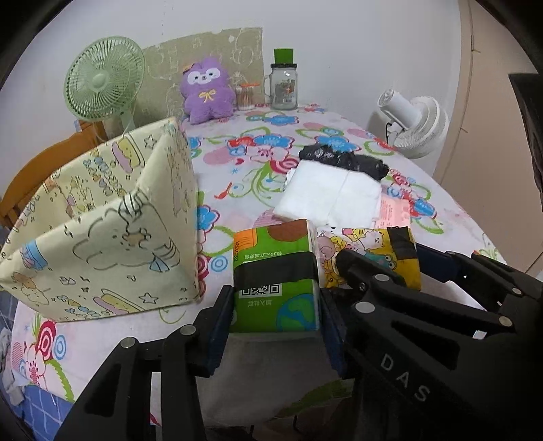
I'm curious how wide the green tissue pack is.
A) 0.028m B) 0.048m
B
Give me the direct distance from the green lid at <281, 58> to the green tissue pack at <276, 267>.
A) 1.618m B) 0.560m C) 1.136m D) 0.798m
B
